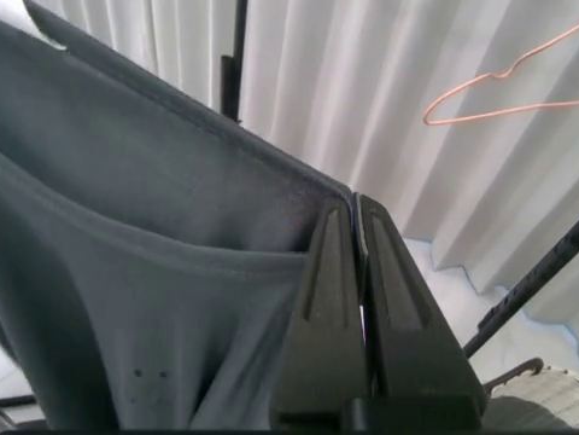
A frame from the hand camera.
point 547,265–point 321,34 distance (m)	1.1
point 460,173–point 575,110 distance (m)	0.4
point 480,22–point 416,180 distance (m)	0.5
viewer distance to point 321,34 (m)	1.4
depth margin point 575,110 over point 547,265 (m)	0.4
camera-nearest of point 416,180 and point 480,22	point 480,22
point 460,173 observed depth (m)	1.3
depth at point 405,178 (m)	1.4
